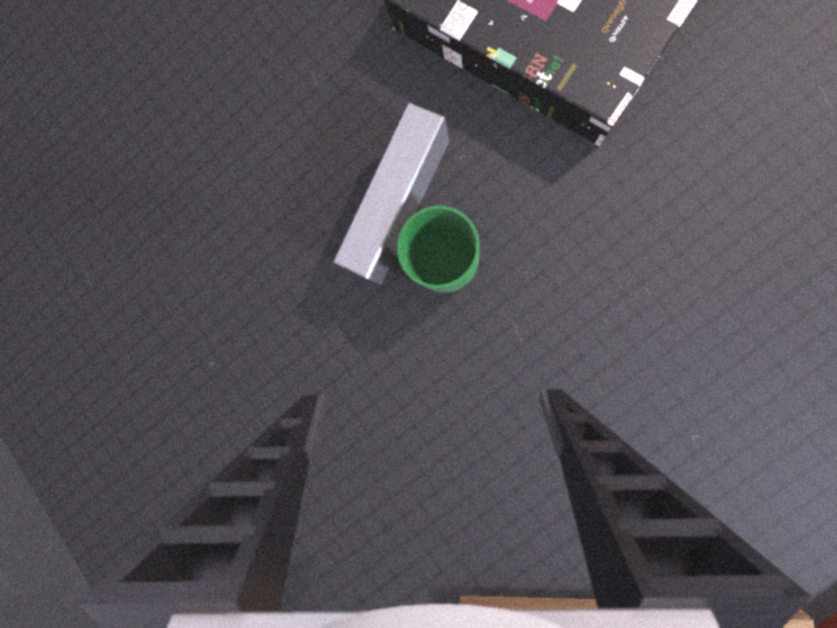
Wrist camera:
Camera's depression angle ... 81°
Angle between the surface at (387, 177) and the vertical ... 90°
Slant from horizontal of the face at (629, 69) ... 0°
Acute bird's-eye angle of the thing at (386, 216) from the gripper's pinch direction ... 62°
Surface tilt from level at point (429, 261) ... 0°
